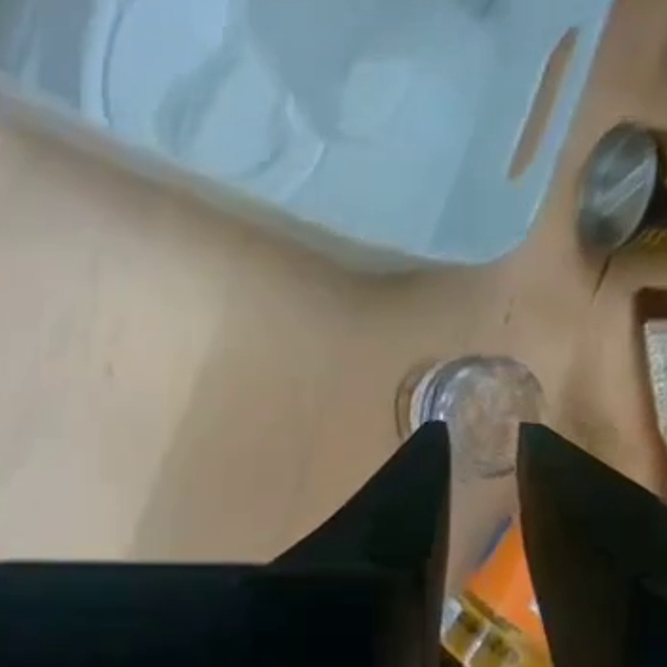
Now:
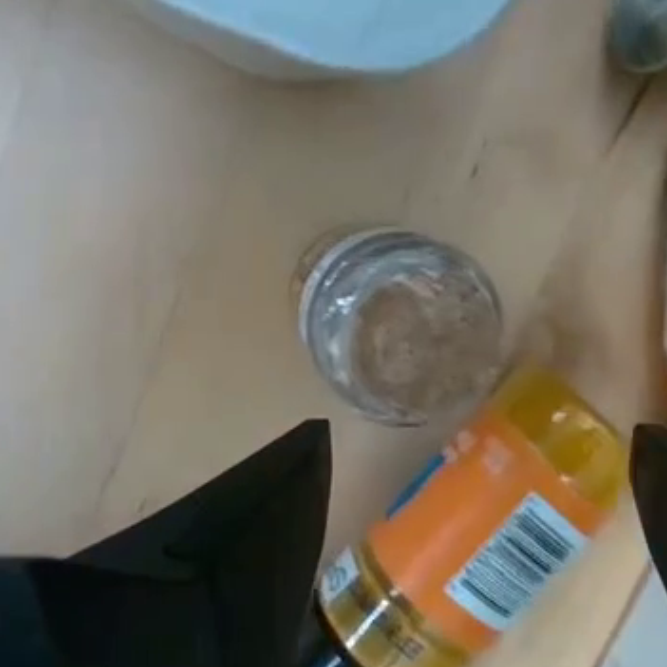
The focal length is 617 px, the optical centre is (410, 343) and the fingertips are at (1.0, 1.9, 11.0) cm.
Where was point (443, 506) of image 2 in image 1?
[516, 551]
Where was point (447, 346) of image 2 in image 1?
[515, 416]
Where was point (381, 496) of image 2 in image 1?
[471, 555]
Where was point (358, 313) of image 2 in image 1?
[457, 402]
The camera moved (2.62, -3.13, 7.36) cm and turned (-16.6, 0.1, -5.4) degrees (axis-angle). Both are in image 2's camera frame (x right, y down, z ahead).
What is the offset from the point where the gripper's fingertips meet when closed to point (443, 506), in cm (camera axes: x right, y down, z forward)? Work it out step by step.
Match in image 1: (516, 551)
Lens distortion: small
Corrected for the turn = (516, 551) rotated by (16.6, -0.1, 5.4) degrees = (498, 373)
Parallax in y = 373 - 506 = -133 px
Pixels from centre = 373 - 343 = 30 px
Depth = (focal length × move down - pixels from centre × move ahead) / parallax = (617 × (-3.13) - 30 × 7.36) / (-133) = (-1931.21 - 220.8) / (-133) = -2152.01 / (-133) = 16.2 cm
Right of the camera = (x - centre x) × depth / focal length = (443 - 410) × 16.2 / 617 = 0.9 cm
Down from the camera = (y - centre y) × depth / focal length = (506 - 343) × 16.2 / 617 = 4.3 cm
From the fingertips = (right, down, depth) - fingertips = (0.9, 4.3, 16.2) - (1.0, 1.9, 11.0) = (-0.1, 2.4, 5.2) cm
If I closed now, would that point be between the fingertips? no
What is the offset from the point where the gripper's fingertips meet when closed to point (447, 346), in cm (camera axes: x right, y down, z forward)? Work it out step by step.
Match in image 1: (515, 416)
Lens distortion: small
Corrected for the turn = (515, 416) rotated by (16.6, -0.1, 5.4) degrees = (516, 246)
Parallax in y = 246 - 346 = -100 px
Pixels from centre = 246 - 343 = -97 px
Depth = (focal length × move down - pixels from centre × move ahead) / parallax = (617 × (-3.13) - (-97) × 7.36) / (-100) = (-1931.21 - (-713.92)) / (-100) = -1217.29 / (-100) = 12.2 cm
Right of the camera = (x - centre x) × depth / focal length = (447 - 410) × 12.2 / 617 = 0.7 cm
Down from the camera = (y - centre y) × depth / focal length = (346 - 343) × 12.2 / 617 = 0.1 cm
From the fingertips = (right, down, depth) - fingertips = (0.7, 0.1, 12.2) - (1.0, 1.9, 11.0) = (-0.3, -1.8, 1.2) cm
If I closed now, would that point be between the fingertips? no
